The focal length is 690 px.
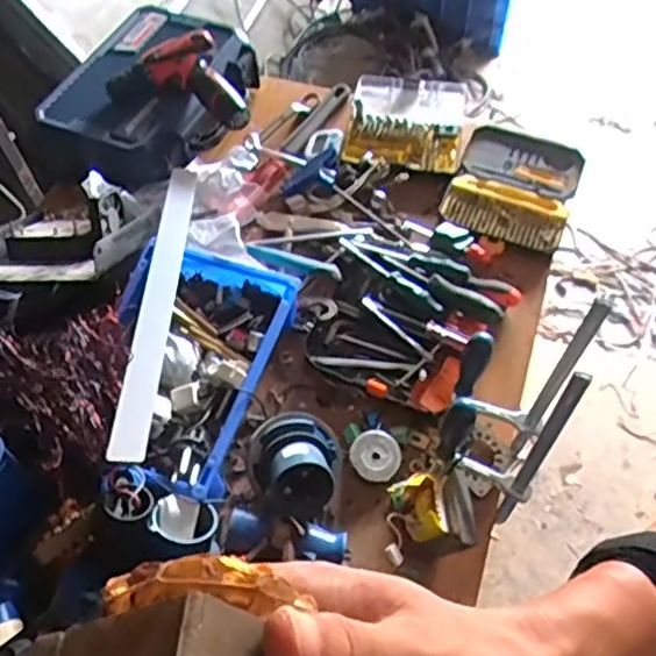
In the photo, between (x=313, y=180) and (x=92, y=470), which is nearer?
(x=92, y=470)

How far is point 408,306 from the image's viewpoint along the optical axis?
965 mm

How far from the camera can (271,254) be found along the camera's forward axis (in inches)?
40.08

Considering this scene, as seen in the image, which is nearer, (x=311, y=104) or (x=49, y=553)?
(x=49, y=553)

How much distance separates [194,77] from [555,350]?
1208mm

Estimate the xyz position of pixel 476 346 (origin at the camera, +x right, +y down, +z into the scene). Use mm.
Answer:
(168, 20, 779)

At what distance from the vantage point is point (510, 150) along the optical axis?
1152 mm

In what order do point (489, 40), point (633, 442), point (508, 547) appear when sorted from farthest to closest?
point (489, 40)
point (633, 442)
point (508, 547)

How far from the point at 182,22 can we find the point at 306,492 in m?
0.891

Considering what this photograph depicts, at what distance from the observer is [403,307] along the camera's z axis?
969 millimetres

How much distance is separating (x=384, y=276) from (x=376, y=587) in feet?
2.635

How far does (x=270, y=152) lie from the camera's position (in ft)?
3.753

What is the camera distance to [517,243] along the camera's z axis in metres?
1.080

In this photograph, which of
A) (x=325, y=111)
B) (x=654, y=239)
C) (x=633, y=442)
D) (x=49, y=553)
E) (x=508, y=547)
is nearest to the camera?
(x=49, y=553)

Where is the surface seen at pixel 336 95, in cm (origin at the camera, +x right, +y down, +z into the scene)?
(1.6, -42.1, 125.1)

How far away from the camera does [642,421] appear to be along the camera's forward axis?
5.709 feet

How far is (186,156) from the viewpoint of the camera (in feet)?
3.639

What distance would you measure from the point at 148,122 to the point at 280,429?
1.800ft

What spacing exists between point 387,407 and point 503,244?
34.7 cm

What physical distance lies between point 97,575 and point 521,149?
903 millimetres

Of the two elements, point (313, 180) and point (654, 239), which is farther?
point (654, 239)

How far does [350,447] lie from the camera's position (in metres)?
0.874

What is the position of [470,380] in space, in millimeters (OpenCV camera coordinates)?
(166, 62, 801)
